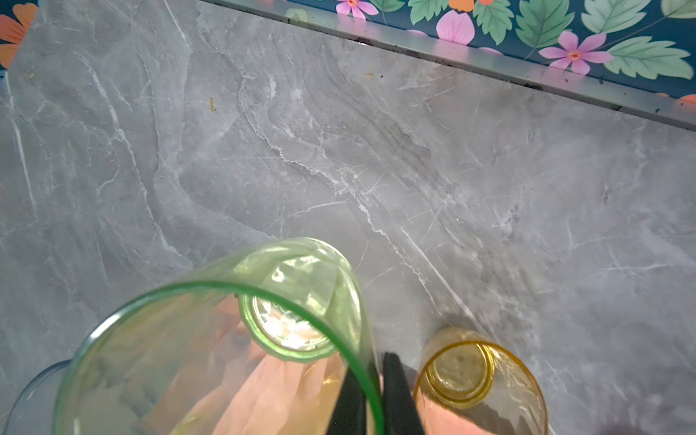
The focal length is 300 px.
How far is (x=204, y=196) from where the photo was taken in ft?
1.151

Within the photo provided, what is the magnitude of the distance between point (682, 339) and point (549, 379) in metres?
0.118

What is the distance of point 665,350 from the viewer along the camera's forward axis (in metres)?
0.247

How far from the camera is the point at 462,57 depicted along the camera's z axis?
0.323 m

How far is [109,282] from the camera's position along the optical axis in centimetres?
36.2

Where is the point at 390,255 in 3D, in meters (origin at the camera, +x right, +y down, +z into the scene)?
(0.044, 0.035, 0.303)

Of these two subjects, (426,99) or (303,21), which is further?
(303,21)

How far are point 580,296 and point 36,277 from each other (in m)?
0.580

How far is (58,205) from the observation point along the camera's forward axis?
0.387m

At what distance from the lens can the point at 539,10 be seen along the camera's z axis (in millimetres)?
253

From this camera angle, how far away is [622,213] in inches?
10.37

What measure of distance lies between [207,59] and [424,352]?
1.293 ft

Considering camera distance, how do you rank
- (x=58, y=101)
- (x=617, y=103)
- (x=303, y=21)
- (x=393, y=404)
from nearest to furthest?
(x=393, y=404) < (x=617, y=103) < (x=303, y=21) < (x=58, y=101)

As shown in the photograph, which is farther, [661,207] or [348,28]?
[348,28]

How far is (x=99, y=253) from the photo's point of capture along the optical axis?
36.9 centimetres

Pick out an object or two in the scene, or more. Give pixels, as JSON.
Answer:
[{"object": "green glass", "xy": [221, 357]}]

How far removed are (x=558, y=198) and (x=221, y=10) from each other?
43.6 cm

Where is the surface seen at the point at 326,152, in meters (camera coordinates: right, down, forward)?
(-0.022, -0.068, 0.328)
